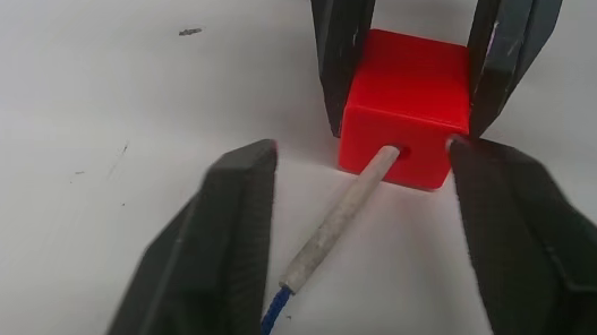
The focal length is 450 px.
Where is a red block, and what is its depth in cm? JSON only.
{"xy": [408, 102], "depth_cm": 10.4}
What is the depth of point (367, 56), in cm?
11.4
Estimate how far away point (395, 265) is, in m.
0.11
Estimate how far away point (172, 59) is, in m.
0.14
